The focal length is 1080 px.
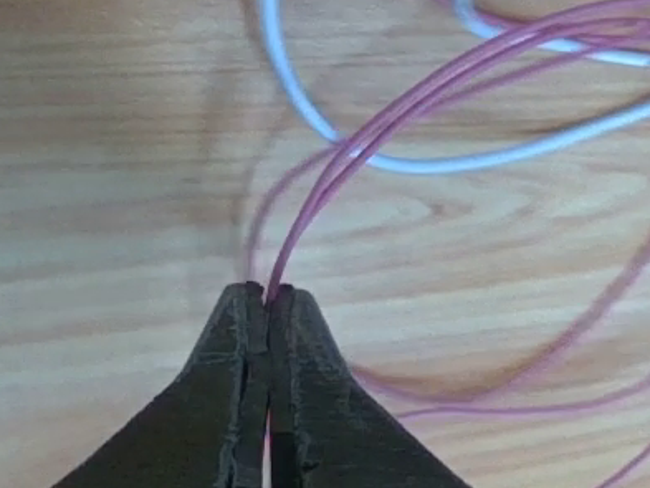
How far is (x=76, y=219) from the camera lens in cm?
15.1

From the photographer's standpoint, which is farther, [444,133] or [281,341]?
[444,133]

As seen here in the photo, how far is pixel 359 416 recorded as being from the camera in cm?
9.9

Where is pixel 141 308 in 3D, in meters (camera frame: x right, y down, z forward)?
(-0.028, 0.010, 0.164)

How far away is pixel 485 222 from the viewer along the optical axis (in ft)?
0.565

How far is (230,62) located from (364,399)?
0.058 metres

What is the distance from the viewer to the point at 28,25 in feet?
0.434

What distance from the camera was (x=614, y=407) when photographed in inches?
8.21

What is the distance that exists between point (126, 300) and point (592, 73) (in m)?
0.078

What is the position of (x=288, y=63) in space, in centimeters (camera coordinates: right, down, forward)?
(-0.5, -2.4, 14.3)

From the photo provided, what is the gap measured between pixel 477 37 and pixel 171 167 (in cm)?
4.7

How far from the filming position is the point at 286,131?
15.2 cm

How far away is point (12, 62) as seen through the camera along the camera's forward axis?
0.442 ft

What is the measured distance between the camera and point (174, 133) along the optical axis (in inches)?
5.80

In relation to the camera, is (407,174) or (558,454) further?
(558,454)

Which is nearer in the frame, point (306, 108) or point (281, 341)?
point (281, 341)

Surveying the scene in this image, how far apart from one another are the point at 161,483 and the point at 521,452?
0.453ft
